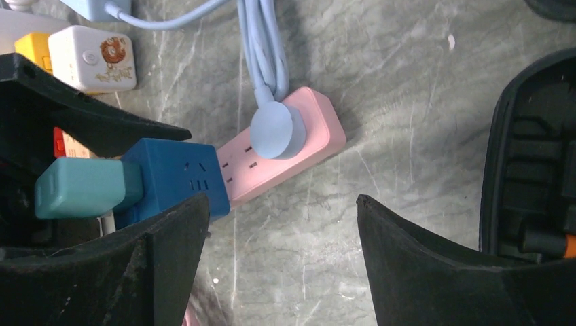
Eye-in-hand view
From the camera's view, to reach the blue cube socket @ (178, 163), which way must the teal plug travel horizontally? -> Right
do the fingertips undershoot the blue cube socket when the gripper goes 0.1 meters forward? -> No
